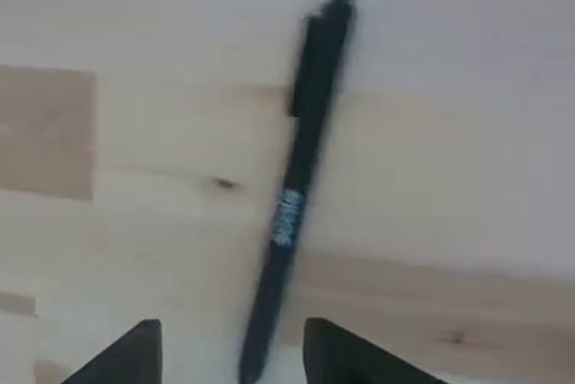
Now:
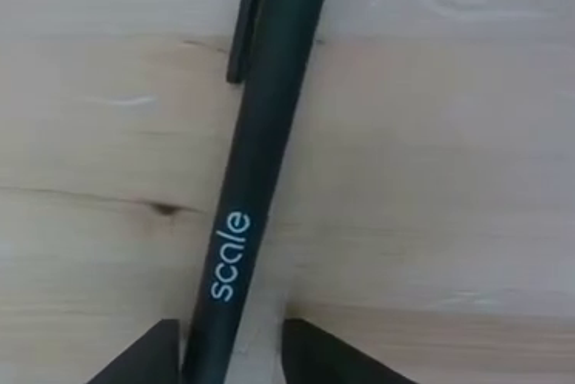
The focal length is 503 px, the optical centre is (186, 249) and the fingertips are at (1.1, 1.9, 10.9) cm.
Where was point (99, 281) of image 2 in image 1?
[182, 227]
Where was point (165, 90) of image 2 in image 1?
[242, 118]
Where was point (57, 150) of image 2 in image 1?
[168, 147]
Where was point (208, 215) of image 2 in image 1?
[264, 190]
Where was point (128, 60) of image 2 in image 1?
[222, 99]
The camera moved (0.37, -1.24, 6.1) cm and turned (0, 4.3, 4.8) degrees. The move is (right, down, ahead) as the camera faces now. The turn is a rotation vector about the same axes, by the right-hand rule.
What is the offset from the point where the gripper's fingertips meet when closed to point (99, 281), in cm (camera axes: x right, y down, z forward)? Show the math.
Match in image 1: (182, 227)
Lens distortion: small
With the camera's turn undone = (182, 227) rotated by (0, -4.3, -4.8) degrees = (142, 229)
Shift in y = 229 - 281 = -52 px
Pixels from centre = 229 - 249 = -20 px
Depth = (focal length * move down - pixels from centre * move ahead) / shift = (503 * (-1.24) - (-20) * 6.1) / (-52) = (-623.72 - (-122)) / (-52) = -501.72 / (-52) = 9.6 cm
Right of the camera = (x - centre x) * depth / focal length = (99 - 186) * 9.6 / 503 = -1.7 cm
Down from the camera = (y - centre y) * depth / focal length = (281 - 249) * 9.6 / 503 = 0.6 cm
Offset = (right, down, depth) - fingertips = (-1.7, 0.6, 9.6) - (1.1, 1.9, 10.9) = (-2.8, -1.3, -1.3) cm
Between the fingers? maybe
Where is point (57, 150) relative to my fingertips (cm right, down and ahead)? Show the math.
Match in image 1: (168, 147)
Lens distortion: small
With the camera's turn undone = (168, 147) rotated by (0, -4.3, -4.8) degrees = (122, 150)
Shift in x = 122 - 57 = 65 px
Pixels from centre = 122 - 186 = -64 px
Depth = (focal length * move right - pixels from centre * move ahead) / shift = (503 * 0.37 - (-64) * 6.1) / 65 = (186.11 - (-390.4)) / 65 = 576.51 / 65 = 8.9 cm
Right of the camera = (x - centre x) * depth / focal length = (57 - 186) * 8.9 / 503 = -2.3 cm
Down from the camera = (y - centre y) * depth / focal length = (150 - 249) * 8.9 / 503 = -1.8 cm
Offset = (right, down, depth) - fingertips = (-2.3, -1.8, 8.9) - (1.1, 1.9, 10.9) = (-3.4, -3.7, -2.0) cm
Between the fingers? no
